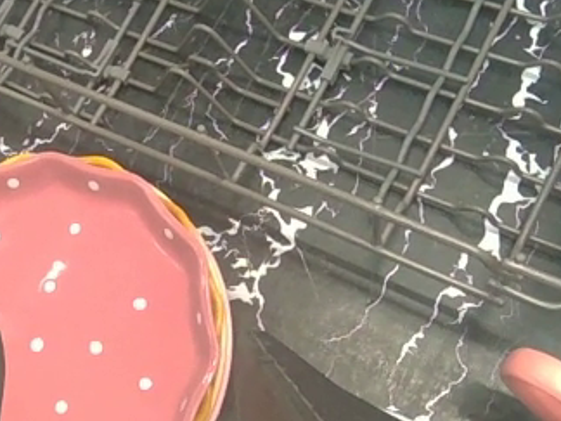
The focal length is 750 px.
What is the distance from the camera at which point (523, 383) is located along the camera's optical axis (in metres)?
0.306

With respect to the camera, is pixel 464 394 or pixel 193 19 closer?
pixel 464 394

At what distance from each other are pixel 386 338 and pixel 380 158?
96 millimetres

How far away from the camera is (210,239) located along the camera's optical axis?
1.384 feet

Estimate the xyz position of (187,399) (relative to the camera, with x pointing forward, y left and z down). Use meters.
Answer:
(0.335, 0.042, 0.085)

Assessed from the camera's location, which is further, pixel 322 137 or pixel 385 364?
pixel 322 137

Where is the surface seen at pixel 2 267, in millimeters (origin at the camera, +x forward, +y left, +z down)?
(377, 146, 30)

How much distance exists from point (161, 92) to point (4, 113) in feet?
0.343

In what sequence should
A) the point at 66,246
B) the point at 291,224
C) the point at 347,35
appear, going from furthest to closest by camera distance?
1. the point at 347,35
2. the point at 291,224
3. the point at 66,246

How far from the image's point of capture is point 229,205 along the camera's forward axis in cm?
42.8

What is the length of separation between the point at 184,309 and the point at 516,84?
0.217 m

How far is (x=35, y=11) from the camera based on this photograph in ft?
1.589

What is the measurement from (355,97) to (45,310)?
209mm

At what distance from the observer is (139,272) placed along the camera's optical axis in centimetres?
36.9

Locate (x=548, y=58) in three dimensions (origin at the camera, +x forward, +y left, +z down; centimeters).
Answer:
(43.8, -13.8, -8.0)

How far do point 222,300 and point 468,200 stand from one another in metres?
0.142

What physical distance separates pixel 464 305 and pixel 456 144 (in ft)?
0.286

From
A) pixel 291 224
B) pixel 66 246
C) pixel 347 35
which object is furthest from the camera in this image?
pixel 347 35

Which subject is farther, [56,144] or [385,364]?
[56,144]

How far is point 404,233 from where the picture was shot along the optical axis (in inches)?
16.30

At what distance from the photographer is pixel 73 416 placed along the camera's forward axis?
13.54 inches

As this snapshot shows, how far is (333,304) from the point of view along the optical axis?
0.405 metres

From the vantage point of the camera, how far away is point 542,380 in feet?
0.981
